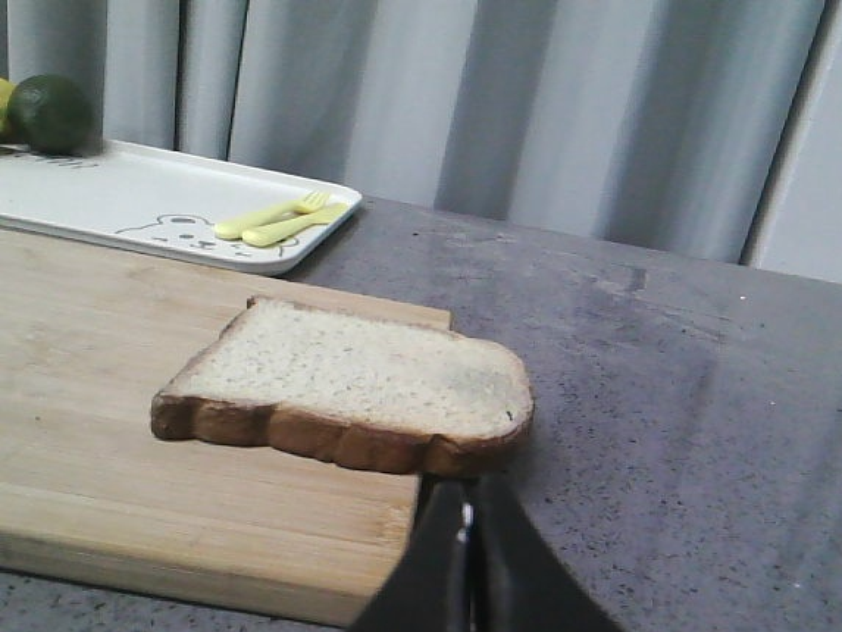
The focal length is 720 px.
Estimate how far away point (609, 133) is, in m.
0.729
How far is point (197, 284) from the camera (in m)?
0.400
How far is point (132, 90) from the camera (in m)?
0.731
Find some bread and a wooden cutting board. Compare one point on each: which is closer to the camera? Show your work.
Bread: at (354, 385), depth ≈ 28.8 cm
Wooden cutting board: at (134, 443), depth ≈ 25.5 cm
Depths: 25.5 < 28.8
Answer: wooden cutting board
